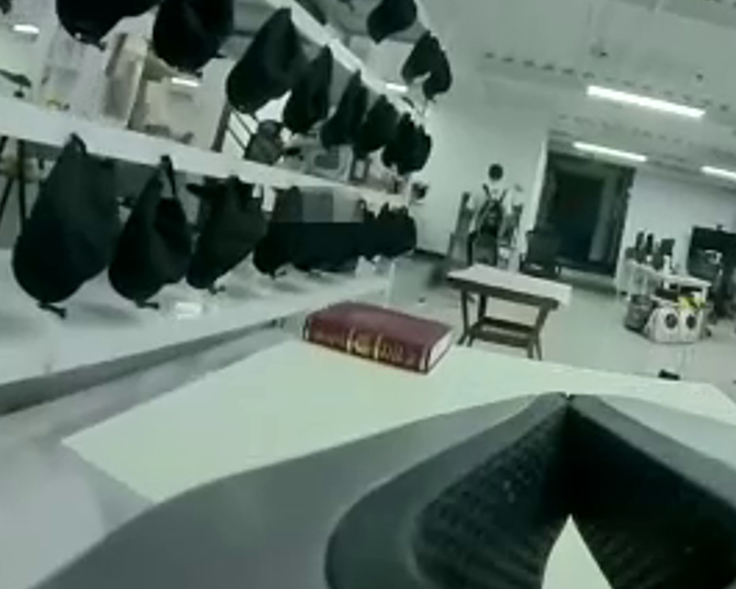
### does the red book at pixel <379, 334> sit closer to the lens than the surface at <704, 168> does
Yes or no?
yes

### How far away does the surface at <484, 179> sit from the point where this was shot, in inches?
Depth: 177 in.

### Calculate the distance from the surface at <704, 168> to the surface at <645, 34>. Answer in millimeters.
It comes to 1938 mm.

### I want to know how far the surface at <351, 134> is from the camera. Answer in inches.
Somewhere near 54 in.

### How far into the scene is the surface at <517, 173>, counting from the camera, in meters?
4.35 m.

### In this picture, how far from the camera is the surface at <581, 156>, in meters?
The surface at <581, 156> sits about 4.10 m away.

